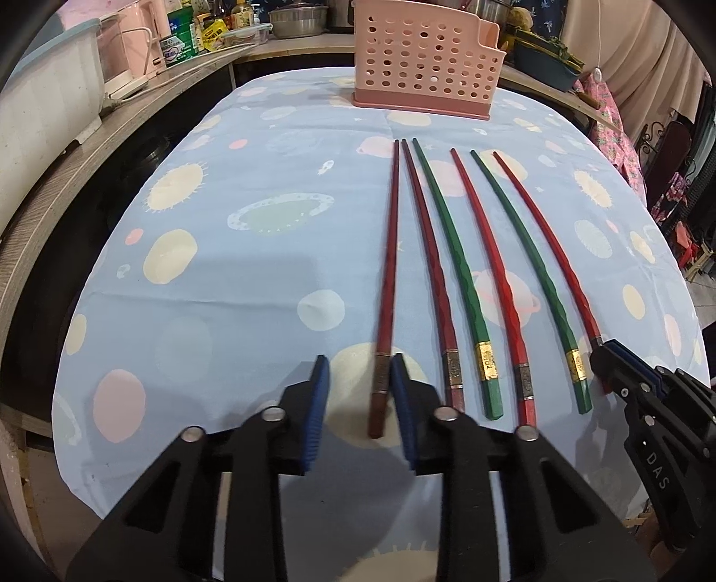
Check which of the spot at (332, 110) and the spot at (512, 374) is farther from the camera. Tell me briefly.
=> I think the spot at (332, 110).
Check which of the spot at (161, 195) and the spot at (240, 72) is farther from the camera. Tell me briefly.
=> I think the spot at (240, 72).
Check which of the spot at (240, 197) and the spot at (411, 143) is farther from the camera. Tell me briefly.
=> I think the spot at (411, 143).
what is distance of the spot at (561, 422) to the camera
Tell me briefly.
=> Maybe 10.9 centimeters.
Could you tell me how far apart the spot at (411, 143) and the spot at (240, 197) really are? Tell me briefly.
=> roughly 16.4 centimeters
